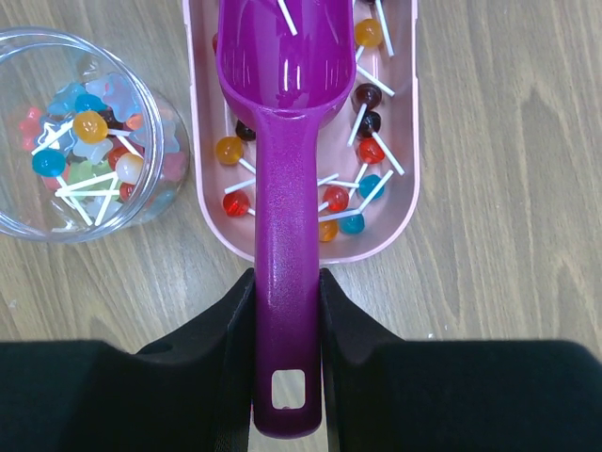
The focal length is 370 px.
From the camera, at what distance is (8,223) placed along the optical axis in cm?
15.1

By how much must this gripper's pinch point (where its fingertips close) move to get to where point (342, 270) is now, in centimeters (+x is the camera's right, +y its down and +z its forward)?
(2.9, 0.6, 7.0)

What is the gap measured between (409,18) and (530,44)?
0.081 meters

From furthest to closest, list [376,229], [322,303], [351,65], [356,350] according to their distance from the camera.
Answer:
[376,229] > [351,65] > [322,303] > [356,350]

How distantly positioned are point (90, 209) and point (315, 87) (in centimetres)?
13.1

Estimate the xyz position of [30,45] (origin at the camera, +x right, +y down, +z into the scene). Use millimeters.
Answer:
(-108, -72, 144)

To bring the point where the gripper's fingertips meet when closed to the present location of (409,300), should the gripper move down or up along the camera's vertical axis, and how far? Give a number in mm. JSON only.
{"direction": "down", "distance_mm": 25}

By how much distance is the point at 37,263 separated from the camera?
20.7cm

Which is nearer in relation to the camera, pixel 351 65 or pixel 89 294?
pixel 351 65

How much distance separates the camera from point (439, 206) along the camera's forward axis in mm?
218

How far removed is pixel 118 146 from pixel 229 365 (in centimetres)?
14.7

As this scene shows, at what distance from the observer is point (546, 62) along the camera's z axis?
21.1 cm

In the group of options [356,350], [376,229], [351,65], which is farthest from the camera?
[376,229]

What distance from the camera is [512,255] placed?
225 mm

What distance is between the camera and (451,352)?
3.4cm

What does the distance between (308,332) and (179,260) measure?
0.394 ft

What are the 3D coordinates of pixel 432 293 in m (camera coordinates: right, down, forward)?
(0.078, 0.040, 0.225)

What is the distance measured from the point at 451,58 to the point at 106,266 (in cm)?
22.9

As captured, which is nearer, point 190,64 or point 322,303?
point 322,303

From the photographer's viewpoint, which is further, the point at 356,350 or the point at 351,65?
the point at 351,65

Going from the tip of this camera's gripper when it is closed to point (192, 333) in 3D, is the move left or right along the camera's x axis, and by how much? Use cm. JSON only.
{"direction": "left", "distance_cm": 2.0}

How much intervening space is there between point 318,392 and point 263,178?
74 millimetres

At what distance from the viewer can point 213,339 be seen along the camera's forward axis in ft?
0.268

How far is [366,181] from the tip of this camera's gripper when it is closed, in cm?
7.8

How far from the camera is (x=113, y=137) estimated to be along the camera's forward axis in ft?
0.598

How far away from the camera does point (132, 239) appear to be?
8.21 inches

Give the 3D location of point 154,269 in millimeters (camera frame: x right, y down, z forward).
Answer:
(-86, 24, 212)
